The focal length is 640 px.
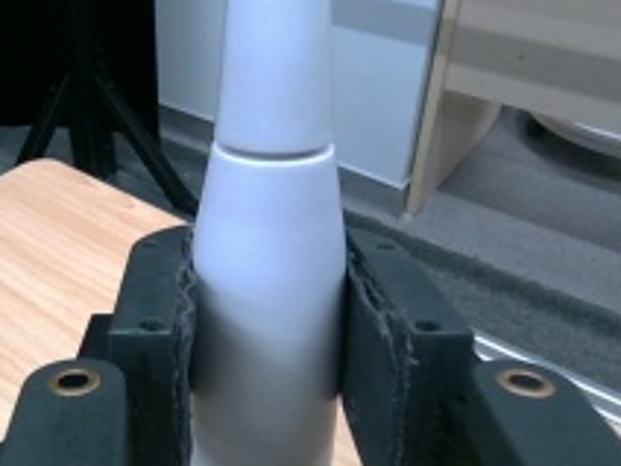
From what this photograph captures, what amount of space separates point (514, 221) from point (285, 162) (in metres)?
1.562

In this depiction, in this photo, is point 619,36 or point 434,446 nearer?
point 434,446

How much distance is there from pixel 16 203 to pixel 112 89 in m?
1.006

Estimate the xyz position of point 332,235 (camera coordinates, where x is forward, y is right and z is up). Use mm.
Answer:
(90, 3, 0)

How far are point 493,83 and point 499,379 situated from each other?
1312mm

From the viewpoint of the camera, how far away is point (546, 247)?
1.502 meters

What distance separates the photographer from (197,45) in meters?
1.607

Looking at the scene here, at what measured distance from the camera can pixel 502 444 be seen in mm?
65

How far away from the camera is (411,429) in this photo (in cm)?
7.9

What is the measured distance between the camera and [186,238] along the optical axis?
100mm

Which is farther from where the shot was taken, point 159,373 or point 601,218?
point 601,218

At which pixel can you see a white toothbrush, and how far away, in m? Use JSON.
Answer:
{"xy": [270, 285], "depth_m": 0.087}

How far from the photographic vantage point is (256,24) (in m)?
0.079

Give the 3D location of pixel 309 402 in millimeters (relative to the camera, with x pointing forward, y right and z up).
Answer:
(95, -1, -25)

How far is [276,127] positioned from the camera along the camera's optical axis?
0.267 ft

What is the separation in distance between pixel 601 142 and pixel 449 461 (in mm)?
1789

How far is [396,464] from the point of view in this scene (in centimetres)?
8.0

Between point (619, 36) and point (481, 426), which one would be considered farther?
point (619, 36)
